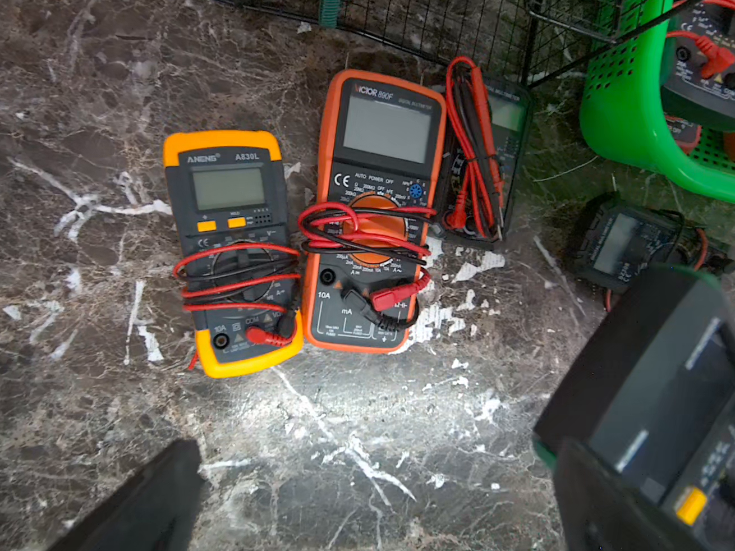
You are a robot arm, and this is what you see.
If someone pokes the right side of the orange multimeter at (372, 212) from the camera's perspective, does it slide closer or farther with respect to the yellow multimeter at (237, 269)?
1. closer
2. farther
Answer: 1
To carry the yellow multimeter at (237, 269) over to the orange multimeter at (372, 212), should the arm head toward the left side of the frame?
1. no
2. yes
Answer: 1
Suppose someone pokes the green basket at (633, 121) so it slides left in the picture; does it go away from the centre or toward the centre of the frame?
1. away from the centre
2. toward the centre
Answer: 2
